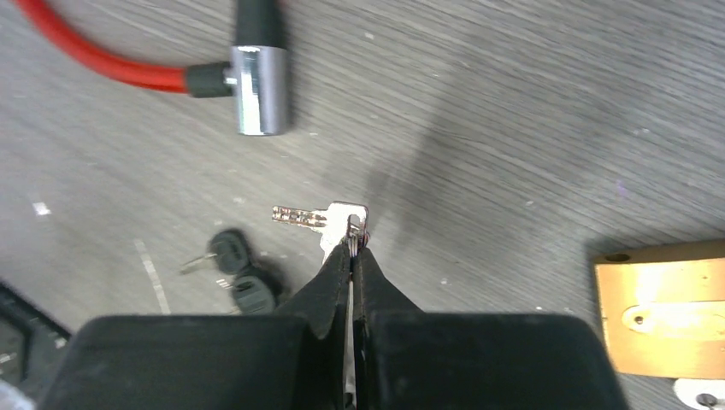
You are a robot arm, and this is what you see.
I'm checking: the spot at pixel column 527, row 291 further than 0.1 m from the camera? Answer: Yep.
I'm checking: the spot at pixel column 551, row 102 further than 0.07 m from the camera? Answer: Yep.
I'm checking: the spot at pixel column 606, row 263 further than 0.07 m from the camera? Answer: Yep.
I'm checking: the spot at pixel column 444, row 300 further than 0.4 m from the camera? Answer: Nope.
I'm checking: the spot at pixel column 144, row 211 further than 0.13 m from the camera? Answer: Yep.
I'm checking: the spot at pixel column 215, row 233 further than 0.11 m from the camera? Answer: Yep.
